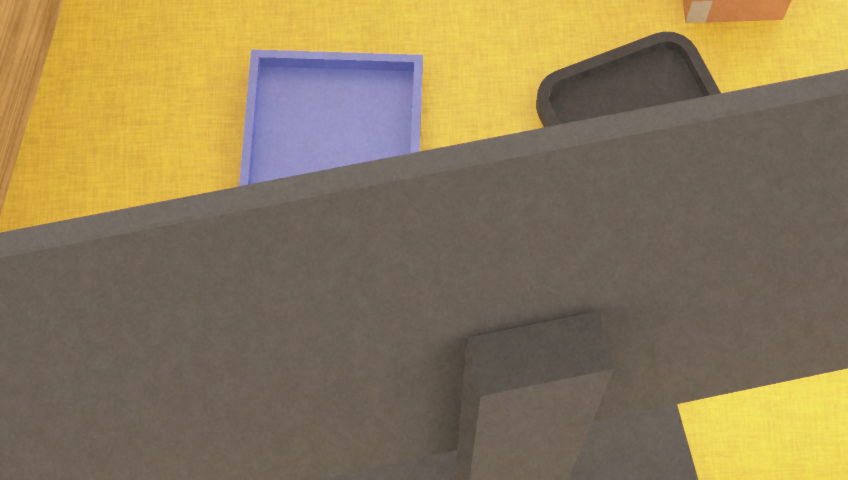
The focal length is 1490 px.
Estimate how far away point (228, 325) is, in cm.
53.1
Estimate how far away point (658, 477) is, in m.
0.85
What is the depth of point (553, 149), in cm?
44.7
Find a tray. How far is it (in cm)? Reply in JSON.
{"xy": [328, 111], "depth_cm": 94.5}
